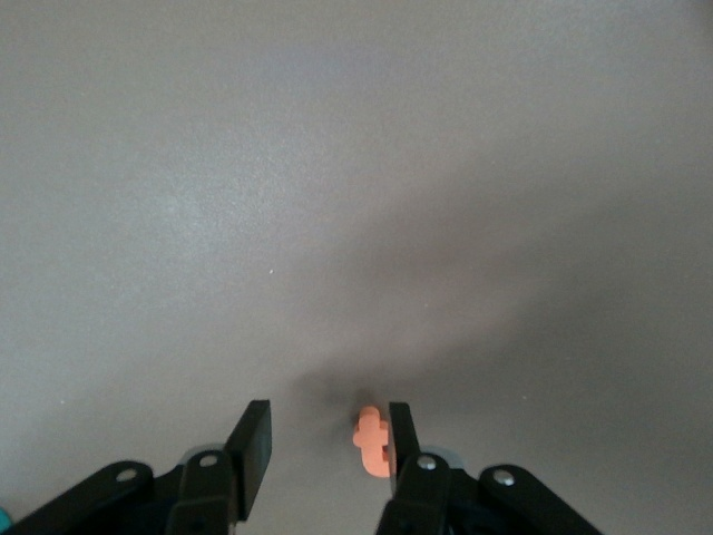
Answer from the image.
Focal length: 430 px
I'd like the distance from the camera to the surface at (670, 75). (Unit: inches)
I'd estimate 6.8 in.
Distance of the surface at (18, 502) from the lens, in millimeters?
It's about 208 mm away.
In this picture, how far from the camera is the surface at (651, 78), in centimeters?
Approximately 17.3 cm.
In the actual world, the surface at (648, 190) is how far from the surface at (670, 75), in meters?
It's about 0.046 m.
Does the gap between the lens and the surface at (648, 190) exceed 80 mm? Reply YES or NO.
YES.
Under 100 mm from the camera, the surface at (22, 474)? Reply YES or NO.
NO.
